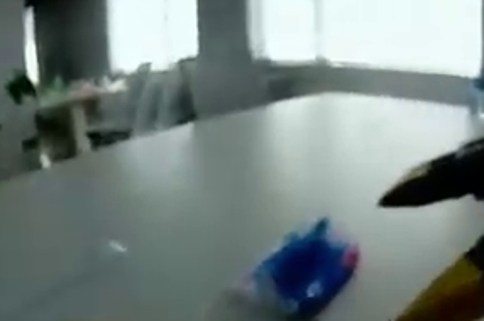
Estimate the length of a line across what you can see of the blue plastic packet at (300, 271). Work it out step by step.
Physical size ~ 7.6 cm
Edge pixels: (278, 249), (329, 300)
Size in pixels = sqrt((329 - 278)**2 + (300 - 249)**2) = 72 px
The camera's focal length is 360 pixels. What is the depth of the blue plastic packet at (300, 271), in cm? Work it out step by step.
Depth = focal length * physical size / size in pixels = 360 * 7.6 / 72 = 38.0 cm
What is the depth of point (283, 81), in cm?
264.0
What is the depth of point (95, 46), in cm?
394.1
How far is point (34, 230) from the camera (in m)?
0.501
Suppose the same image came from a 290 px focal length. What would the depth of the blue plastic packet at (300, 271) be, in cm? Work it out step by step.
Depth = focal length * physical size / size in pixels = 290 * 7.6 / 72 = 30.6 cm
